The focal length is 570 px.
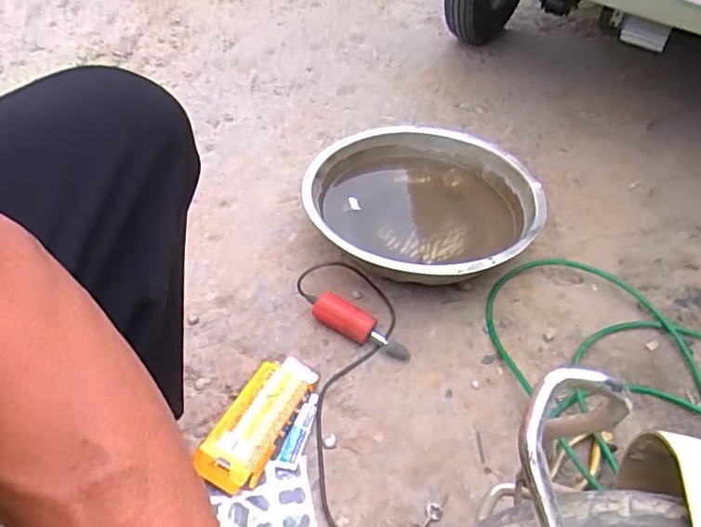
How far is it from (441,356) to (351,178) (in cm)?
40.8

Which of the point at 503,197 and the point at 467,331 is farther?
the point at 503,197

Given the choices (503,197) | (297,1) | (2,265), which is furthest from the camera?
(297,1)

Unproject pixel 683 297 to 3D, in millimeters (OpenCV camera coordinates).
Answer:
(568, 58, 970)

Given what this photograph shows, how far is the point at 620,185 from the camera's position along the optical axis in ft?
3.97

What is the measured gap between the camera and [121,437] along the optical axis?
0.728 ft

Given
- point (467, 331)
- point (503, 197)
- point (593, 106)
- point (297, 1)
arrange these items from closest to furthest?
point (467, 331) < point (503, 197) < point (593, 106) < point (297, 1)

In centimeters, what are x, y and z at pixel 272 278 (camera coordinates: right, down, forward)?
(-12.2, 2.4, 89.4)

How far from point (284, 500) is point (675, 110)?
1381 millimetres

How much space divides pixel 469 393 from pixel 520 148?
0.71 metres

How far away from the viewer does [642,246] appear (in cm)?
105.8

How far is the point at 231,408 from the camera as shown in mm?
715

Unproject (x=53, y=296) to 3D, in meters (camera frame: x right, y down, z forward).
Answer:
(-0.125, 0.014, 0.239)

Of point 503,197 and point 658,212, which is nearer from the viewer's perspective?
point 503,197

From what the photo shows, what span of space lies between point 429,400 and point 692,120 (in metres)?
1.15

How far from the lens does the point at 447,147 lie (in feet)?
3.60

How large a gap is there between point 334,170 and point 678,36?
35.69 inches

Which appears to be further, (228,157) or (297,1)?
(297,1)

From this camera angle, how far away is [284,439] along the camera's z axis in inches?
27.48

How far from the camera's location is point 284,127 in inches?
47.95

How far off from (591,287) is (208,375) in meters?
0.63

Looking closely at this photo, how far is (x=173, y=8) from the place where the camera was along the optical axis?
1.74 meters

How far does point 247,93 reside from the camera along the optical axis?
1334 millimetres
